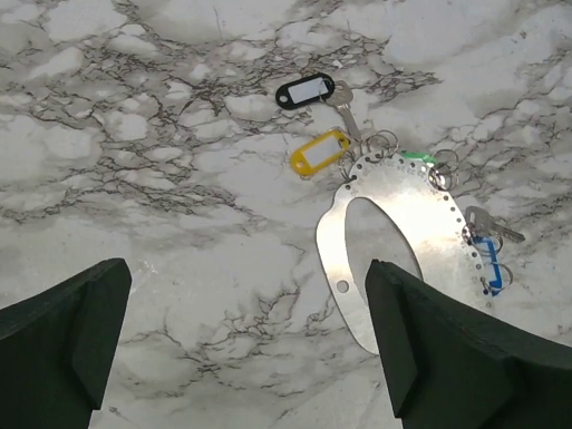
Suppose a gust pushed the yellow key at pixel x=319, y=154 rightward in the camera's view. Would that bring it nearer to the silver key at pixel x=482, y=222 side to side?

yes

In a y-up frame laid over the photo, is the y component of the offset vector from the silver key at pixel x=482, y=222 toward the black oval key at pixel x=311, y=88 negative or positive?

positive

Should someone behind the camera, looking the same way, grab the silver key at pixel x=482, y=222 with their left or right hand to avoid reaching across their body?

right

